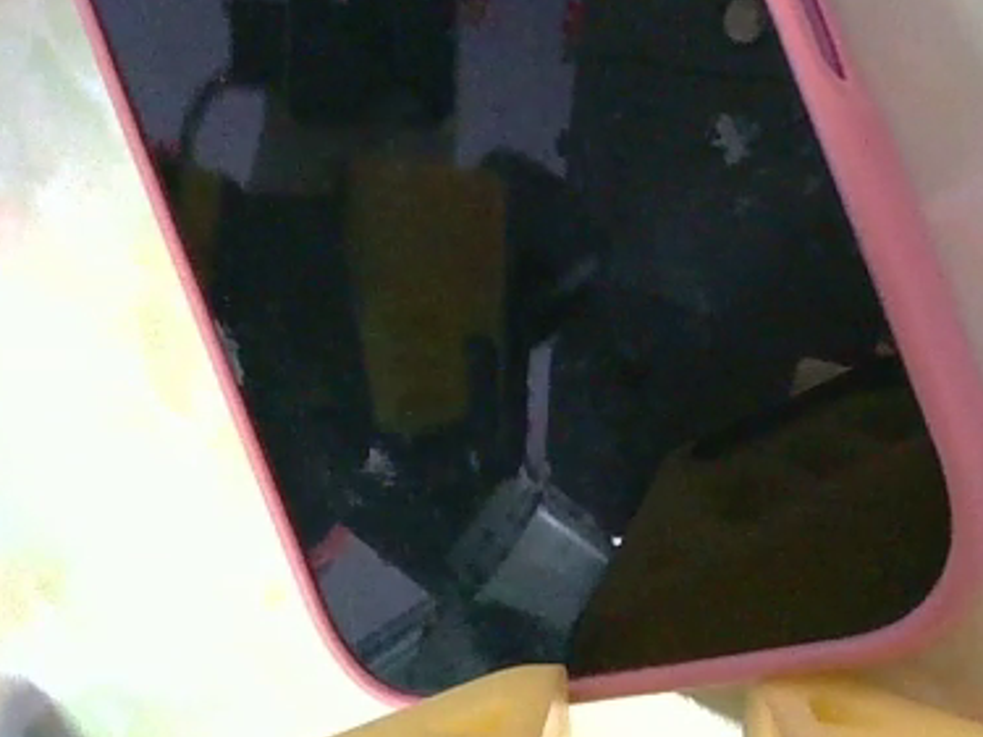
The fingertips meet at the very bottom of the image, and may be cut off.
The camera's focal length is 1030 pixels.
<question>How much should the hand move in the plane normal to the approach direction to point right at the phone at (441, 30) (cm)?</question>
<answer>Left 1.9cm / up 5.7cm</answer>
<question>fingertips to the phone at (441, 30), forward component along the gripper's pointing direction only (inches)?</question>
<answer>0.8in</answer>
